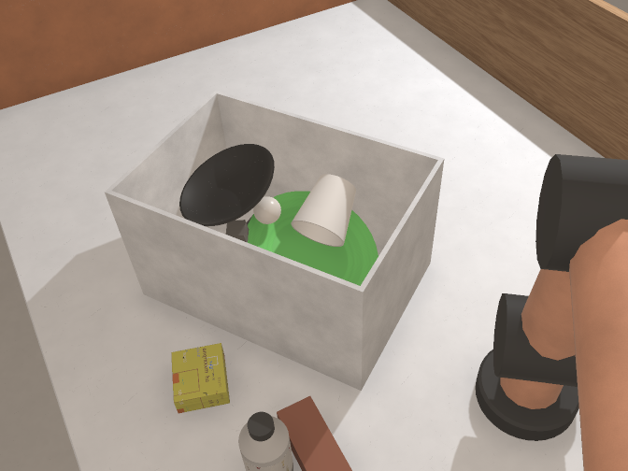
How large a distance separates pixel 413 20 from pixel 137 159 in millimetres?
770

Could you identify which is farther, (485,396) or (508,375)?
(485,396)

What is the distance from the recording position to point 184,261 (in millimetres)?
886

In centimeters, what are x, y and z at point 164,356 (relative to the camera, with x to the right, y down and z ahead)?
(-21.6, 17.6, 94.4)

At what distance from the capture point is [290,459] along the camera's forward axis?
783 millimetres

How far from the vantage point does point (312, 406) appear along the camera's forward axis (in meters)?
0.839

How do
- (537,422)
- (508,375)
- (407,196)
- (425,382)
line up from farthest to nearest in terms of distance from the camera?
1. (407,196)
2. (425,382)
3. (537,422)
4. (508,375)

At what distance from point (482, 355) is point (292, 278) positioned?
0.324 metres

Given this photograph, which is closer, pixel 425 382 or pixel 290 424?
pixel 290 424

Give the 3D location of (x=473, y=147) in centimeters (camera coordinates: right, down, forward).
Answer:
(30.8, -17.1, 123.8)

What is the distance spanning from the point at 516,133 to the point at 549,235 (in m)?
0.766

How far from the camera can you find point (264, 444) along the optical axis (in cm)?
73.6

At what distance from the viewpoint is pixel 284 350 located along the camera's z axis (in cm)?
92.1

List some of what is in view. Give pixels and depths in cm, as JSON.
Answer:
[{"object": "cup", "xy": [326, 211], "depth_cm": 90.5}, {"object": "cube", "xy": [237, 230], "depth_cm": 90.0}, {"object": "ball", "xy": [267, 210], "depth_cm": 91.6}, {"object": "bottle", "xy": [265, 444], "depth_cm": 73.6}]

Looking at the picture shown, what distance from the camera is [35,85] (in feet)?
4.562

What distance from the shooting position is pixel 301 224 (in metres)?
0.960

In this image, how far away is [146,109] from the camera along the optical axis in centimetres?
136.6
